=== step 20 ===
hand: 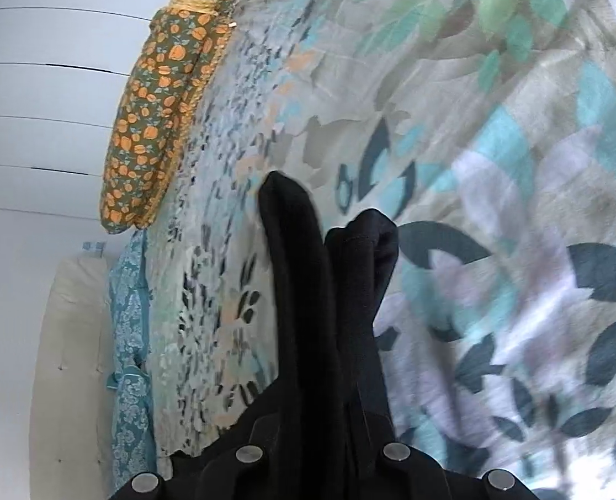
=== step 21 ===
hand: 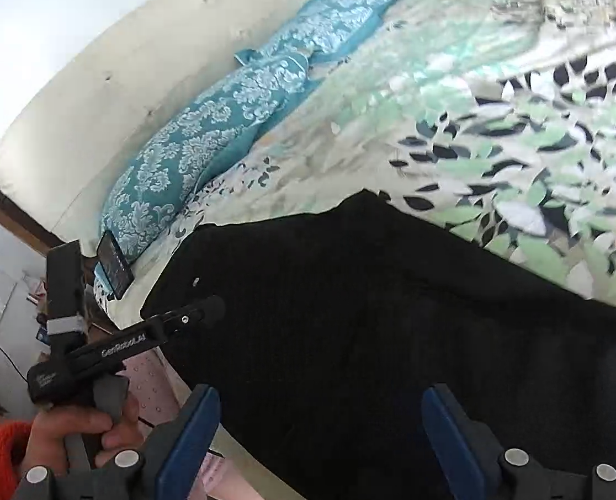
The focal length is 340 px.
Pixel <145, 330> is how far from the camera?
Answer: 8.0 in
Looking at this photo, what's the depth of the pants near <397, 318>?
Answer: 9.0 in
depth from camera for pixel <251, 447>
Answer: 9.2 in
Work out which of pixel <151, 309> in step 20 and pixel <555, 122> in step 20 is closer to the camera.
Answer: pixel <555, 122> in step 20
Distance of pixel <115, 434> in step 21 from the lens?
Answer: 7.0 in
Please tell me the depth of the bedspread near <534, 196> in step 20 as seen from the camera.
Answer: 4.6 in
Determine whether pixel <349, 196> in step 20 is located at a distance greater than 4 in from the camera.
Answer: yes
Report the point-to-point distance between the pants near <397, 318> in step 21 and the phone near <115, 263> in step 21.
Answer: 25.9 in
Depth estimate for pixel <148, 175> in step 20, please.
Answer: 43.3 in
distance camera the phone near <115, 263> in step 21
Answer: 26.3 in
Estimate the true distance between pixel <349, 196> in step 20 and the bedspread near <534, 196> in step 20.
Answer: 5.3 in
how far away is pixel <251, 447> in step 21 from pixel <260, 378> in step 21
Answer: 2.4 in
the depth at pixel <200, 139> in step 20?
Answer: 31.6 in
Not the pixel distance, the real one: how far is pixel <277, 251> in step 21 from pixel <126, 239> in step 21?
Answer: 19.8 in
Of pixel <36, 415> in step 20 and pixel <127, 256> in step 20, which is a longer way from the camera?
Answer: pixel <127, 256> in step 20
